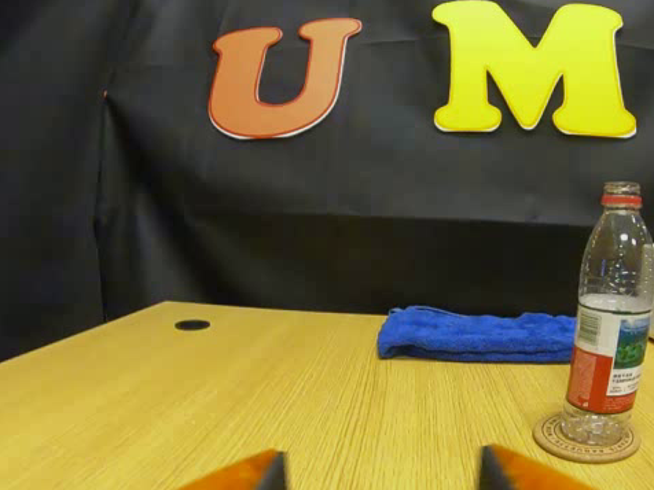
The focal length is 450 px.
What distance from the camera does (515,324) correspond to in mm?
537

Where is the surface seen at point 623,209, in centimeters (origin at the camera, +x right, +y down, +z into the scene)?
(19.9, -3.2, 24.9)

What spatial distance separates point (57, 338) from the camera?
2.595 feet

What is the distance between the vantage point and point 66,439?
0.871 feet

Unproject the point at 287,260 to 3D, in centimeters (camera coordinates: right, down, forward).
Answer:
(-6.9, 2.9, 76.5)

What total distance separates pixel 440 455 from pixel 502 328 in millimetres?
301

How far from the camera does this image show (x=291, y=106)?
777 millimetres

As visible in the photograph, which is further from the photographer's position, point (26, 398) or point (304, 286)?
point (304, 286)

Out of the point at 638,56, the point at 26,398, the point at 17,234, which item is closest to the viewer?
the point at 26,398

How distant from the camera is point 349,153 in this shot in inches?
28.70

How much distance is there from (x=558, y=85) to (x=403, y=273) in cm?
44.5

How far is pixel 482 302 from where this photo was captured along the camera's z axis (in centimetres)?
66.2

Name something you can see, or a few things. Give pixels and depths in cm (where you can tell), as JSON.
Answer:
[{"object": "wooden table", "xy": [91, 422], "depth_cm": 30.2}, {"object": "round coaster", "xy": [587, 441], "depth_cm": 25.5}, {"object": "clear water bottle", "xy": [609, 327]}, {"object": "blue cloth", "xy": [476, 336], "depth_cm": 49.9}]

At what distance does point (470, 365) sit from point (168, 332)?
0.414m

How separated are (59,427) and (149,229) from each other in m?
0.646

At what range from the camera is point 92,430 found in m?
0.287

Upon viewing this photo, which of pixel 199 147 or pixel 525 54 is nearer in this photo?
pixel 525 54

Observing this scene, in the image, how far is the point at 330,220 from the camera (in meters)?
0.731
